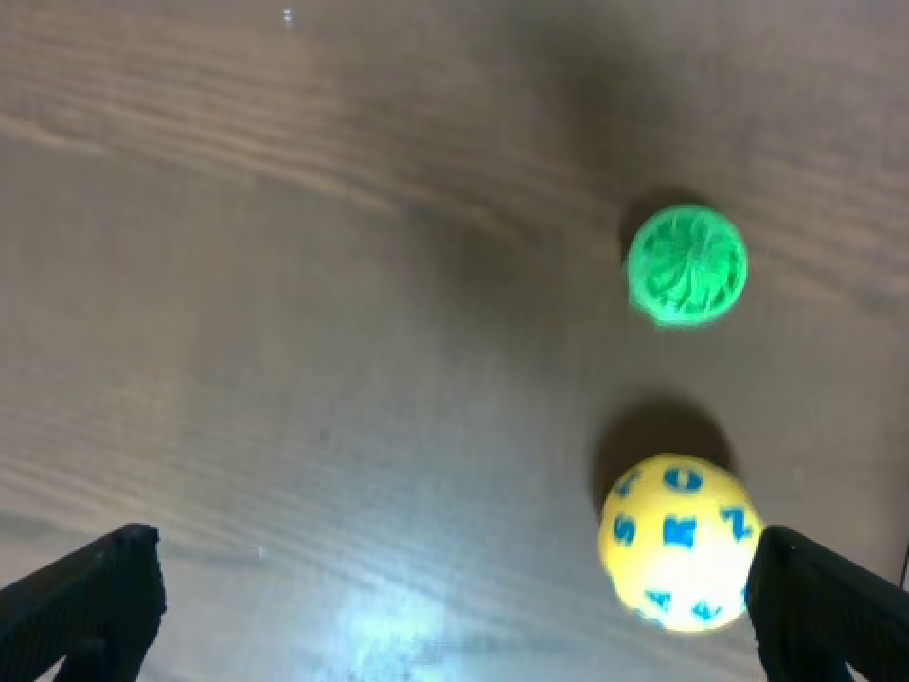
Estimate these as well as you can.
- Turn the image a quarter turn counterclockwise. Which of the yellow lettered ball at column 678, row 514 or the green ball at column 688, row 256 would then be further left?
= the green ball
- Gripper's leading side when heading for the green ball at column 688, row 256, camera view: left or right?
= right
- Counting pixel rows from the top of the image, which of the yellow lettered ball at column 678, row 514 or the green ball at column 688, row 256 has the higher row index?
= the yellow lettered ball
